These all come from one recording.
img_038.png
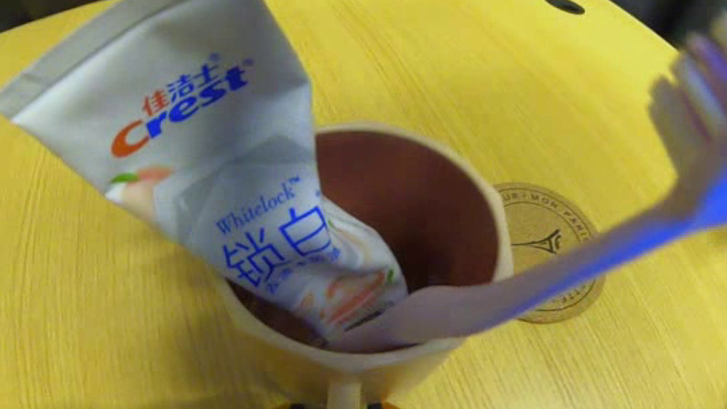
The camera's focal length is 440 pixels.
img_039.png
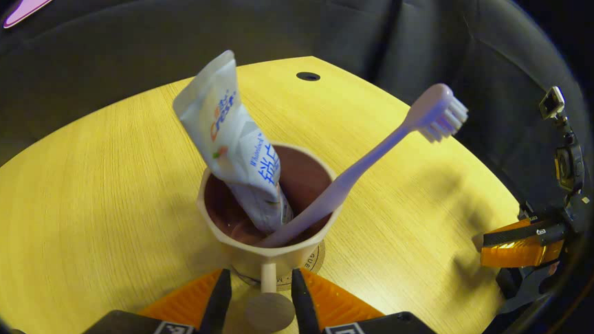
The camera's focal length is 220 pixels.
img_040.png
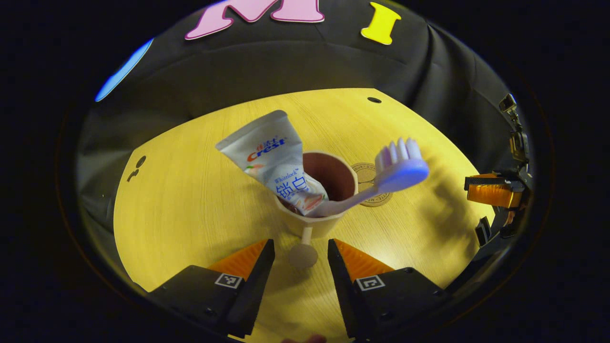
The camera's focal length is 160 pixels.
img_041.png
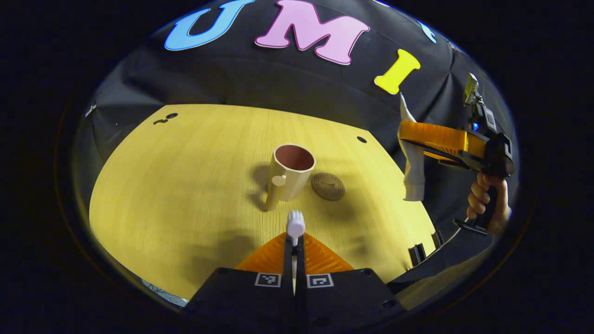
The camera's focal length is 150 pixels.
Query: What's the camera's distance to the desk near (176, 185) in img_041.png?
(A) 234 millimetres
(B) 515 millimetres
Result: A
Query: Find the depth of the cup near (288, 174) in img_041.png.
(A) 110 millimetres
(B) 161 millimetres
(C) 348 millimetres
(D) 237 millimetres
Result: D
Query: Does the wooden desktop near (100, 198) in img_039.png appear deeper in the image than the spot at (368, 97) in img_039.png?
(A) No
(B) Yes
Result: A
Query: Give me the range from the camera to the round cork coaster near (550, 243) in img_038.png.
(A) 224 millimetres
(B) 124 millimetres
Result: A
